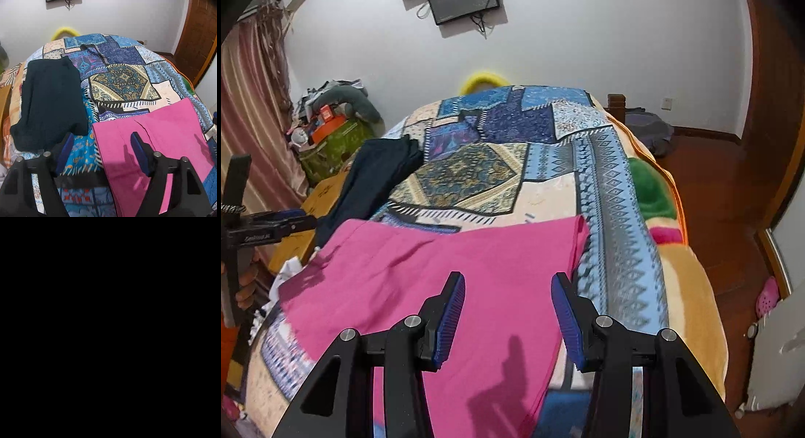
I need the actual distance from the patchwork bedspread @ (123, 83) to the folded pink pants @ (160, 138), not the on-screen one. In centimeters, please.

20.4

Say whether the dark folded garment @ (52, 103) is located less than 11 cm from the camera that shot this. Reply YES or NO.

NO

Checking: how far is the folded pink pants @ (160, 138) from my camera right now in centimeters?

20.3

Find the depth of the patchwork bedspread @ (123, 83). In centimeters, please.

32.6

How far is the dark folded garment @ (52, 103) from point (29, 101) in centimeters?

8.7

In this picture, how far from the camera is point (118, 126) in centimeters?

20.6

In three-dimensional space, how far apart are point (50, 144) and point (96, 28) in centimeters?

140.7

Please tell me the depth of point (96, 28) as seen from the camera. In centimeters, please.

103.6

